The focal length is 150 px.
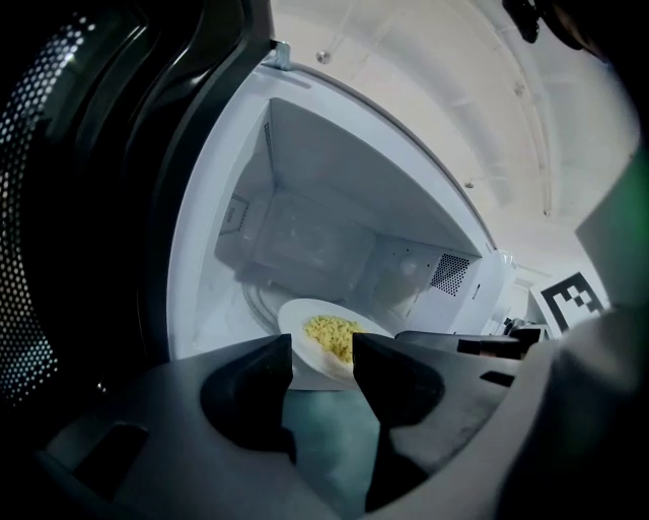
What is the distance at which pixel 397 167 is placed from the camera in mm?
91

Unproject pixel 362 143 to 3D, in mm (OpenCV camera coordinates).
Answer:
(24, -74, 82)

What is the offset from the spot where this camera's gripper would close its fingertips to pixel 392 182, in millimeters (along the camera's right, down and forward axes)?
(50, -118, 4)

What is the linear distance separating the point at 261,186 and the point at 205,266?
17.9 cm

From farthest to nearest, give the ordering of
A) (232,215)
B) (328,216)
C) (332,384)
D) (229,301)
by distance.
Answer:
(328,216)
(232,215)
(229,301)
(332,384)

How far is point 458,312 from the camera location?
166 millimetres

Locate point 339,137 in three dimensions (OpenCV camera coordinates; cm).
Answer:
(1.0, -8.0, 8.5)

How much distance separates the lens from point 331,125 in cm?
7.6

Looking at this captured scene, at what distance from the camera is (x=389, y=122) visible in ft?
0.262

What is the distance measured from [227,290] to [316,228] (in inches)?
9.68

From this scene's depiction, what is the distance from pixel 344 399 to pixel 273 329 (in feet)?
0.384

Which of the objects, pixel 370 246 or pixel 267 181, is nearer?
pixel 267 181

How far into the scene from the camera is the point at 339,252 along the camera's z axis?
1.281 ft

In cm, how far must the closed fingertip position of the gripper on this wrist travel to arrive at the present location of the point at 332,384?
7.7

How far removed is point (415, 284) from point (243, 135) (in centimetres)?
29.6

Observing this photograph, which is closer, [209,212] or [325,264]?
[209,212]

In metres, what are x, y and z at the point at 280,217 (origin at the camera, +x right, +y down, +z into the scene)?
(-0.098, -0.094, 0.331)

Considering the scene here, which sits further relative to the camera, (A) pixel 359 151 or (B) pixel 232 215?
(B) pixel 232 215

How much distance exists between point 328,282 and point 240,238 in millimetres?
238

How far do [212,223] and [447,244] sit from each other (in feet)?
0.893

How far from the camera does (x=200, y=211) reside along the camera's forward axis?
0.065 meters

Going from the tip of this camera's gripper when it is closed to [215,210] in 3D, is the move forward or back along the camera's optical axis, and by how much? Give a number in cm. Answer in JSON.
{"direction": "back", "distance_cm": 3.9}

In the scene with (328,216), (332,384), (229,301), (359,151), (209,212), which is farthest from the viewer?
(328,216)

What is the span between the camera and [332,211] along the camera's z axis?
35.3 cm

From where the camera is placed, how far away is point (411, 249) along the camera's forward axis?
27.8 cm

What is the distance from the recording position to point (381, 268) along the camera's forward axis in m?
0.344

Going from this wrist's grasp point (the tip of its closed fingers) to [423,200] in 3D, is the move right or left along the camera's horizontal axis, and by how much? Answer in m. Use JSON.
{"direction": "right", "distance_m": 0.080}
